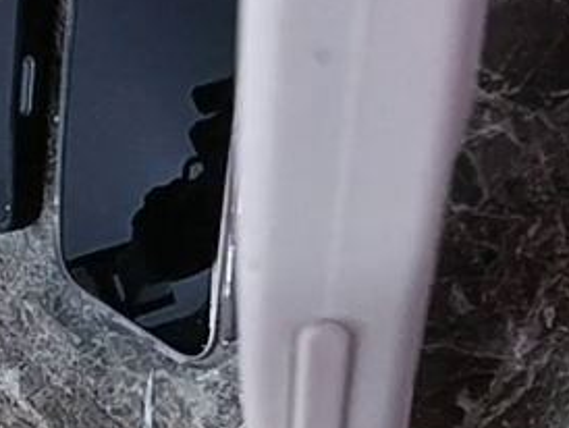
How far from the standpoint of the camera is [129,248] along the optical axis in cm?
18.9

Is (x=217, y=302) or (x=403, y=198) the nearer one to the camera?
(x=403, y=198)

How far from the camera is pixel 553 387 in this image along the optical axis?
5.18 inches

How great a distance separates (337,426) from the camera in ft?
0.165

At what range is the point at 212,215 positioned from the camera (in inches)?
6.58

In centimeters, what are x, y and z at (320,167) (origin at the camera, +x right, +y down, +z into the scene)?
(0.2, -0.3, 4.0)

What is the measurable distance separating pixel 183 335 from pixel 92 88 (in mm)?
71

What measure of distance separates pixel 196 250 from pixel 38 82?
8.8 centimetres

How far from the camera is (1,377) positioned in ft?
0.913

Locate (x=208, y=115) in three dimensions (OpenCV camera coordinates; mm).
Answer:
(-17, -23, 162)

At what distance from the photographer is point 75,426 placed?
0.804 feet

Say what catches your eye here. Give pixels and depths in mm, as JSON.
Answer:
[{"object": "pale pink phone case", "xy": [368, 67], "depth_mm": 37}]

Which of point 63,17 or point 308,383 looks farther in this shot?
point 63,17

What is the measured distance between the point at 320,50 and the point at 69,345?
0.726 feet

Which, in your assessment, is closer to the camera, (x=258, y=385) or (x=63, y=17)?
(x=258, y=385)

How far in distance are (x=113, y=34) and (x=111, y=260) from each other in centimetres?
6.2

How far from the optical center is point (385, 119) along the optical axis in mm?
38

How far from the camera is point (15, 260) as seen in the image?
25.2cm
